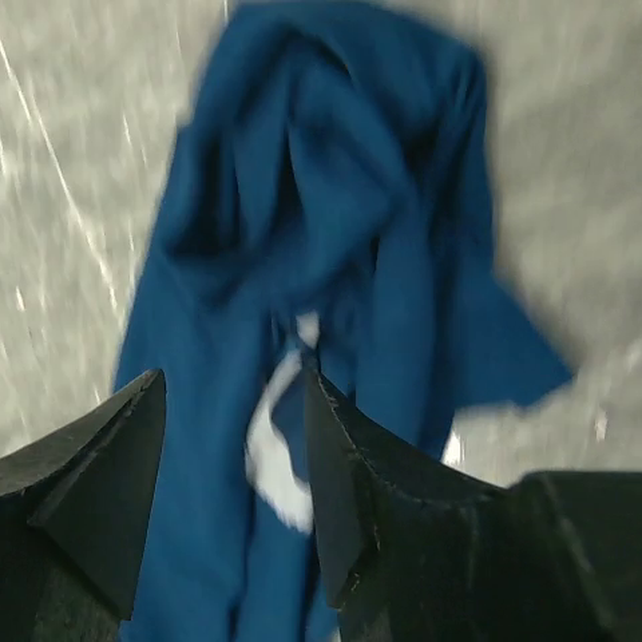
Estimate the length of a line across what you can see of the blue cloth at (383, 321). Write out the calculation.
Actual span ≈ 20.4 cm
Edges: (129, 321), (528, 321)
Apparent span = 528 - 129 = 399 px
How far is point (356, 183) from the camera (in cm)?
19.7
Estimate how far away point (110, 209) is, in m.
0.33
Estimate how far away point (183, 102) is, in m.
0.29
